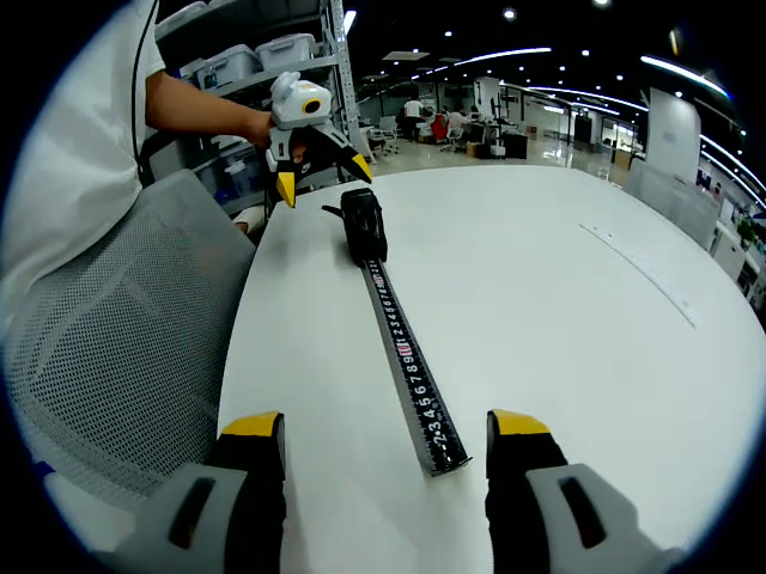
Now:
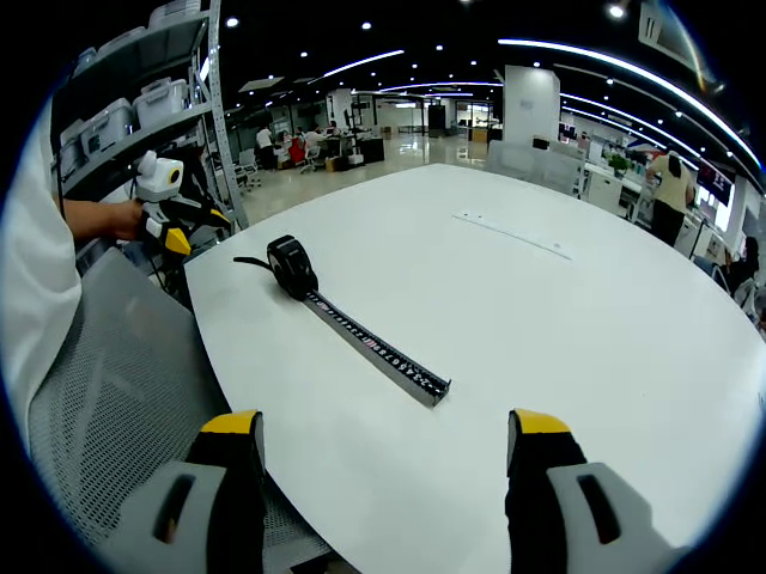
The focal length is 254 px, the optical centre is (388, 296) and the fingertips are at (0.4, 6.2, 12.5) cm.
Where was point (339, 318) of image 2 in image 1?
[387, 302]
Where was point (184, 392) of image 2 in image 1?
[205, 319]
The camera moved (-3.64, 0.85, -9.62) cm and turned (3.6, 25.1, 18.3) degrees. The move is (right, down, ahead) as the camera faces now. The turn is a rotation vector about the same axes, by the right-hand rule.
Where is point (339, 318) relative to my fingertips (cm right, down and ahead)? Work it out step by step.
Match in image 1: (387, 302)
Lens distortion: small
Without the rotation = (387, 302) rotated by (-3.6, -25.1, -18.3) degrees = (275, 339)
Shift in x = 275 - 339 = -64 px
Pixels from centre = 275 - 388 = -113 px
Depth = (focal length * move right - pixels from centre * move ahead) / shift = (254 * (-3.64) - (-113) * (-9.62)) / (-64) = (-924.56 - 1087.06) / (-64) = -2011.62 / (-64) = 31.4 cm
Right of the camera = (x - centre x) * depth / focal length = (339 - 388) * 31.4 / 254 = -6.1 cm
Down from the camera = (y - centre y) * depth / focal length = (318 - 296) * 31.4 / 254 = 2.7 cm
From the fingertips = (right, down, depth) - fingertips = (-6.1, 2.7, 31.4) - (0.4, 6.2, 12.5) = (-6.5, -3.5, 18.9) cm
If I closed now, would that point be between the fingertips? no
